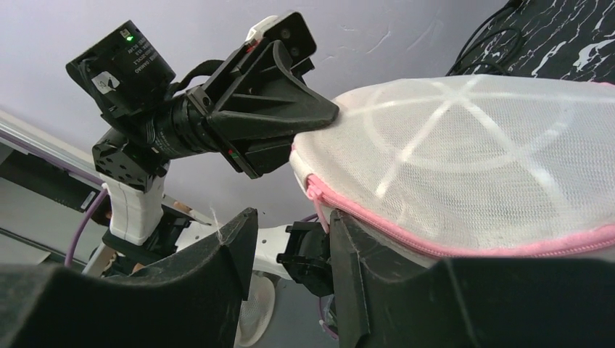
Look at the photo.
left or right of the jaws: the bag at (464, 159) right
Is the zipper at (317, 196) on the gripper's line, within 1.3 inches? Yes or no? yes
